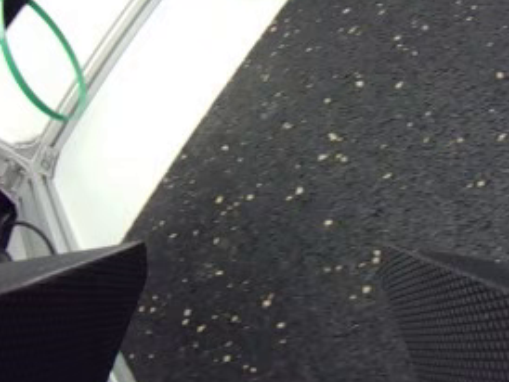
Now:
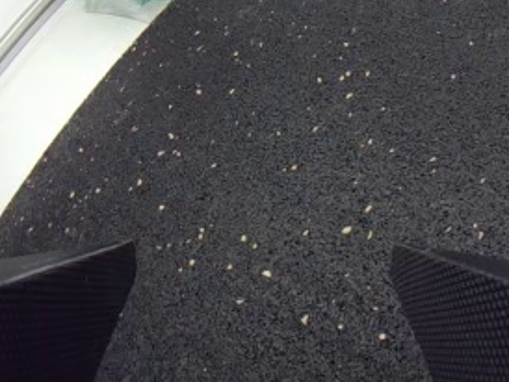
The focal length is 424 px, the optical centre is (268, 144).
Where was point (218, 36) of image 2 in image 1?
[371, 15]
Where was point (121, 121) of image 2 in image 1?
[270, 115]
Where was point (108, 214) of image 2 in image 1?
[265, 226]
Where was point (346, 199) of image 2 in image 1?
out of view
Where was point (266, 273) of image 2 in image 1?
hidden
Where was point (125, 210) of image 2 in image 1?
[284, 223]
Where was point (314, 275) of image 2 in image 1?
hidden
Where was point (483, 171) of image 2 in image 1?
out of view
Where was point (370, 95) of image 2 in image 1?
out of view
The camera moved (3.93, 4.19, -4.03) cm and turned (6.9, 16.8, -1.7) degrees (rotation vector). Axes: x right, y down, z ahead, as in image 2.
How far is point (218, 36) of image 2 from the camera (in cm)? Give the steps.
Match in image 1: (371, 15)
Lens distortion: too large to triangulate
Estimated depth ≈ 42.8 cm
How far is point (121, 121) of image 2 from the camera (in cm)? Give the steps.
Match in image 1: (270, 115)
Lens distortion: too large to triangulate
Estimated depth ≈ 41.3 cm
